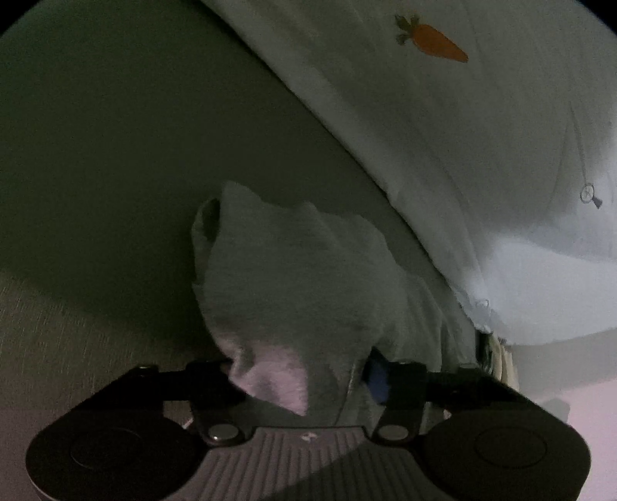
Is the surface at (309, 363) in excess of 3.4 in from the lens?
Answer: Yes.
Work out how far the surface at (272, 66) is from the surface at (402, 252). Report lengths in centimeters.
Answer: roughly 26.1 cm
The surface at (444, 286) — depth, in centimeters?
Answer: It's 44.9 cm away.
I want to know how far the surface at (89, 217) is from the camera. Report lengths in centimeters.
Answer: Roughly 10.7 cm.
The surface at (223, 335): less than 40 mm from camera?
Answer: No.
